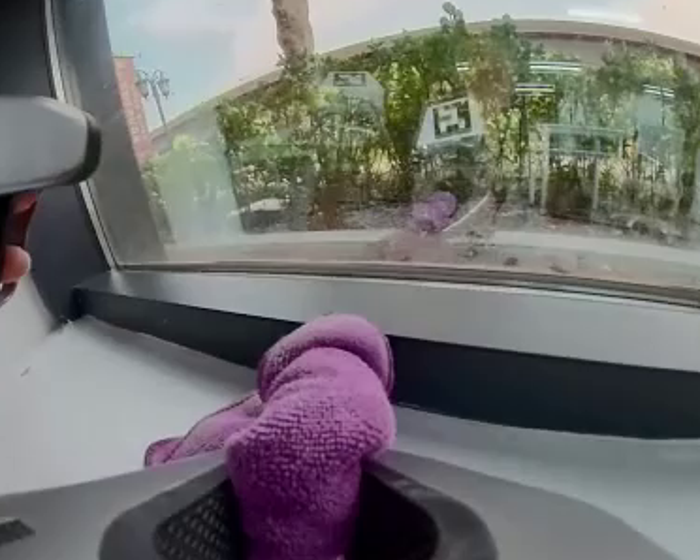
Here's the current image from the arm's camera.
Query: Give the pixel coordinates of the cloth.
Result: <307, 440>
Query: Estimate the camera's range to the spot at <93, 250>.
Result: approximately 35.5 cm
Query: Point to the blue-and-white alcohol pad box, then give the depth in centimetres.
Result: I can't tell, because I don't see any blue-and-white alcohol pad box.
